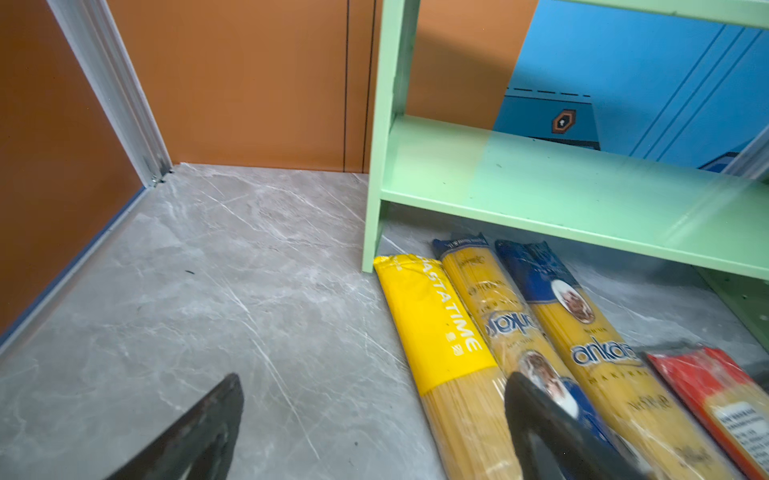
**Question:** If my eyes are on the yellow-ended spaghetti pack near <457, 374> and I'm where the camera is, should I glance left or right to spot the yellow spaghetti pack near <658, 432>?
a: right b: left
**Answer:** a: right

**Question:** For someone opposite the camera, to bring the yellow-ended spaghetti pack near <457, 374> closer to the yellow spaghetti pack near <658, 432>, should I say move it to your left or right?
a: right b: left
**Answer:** b: left

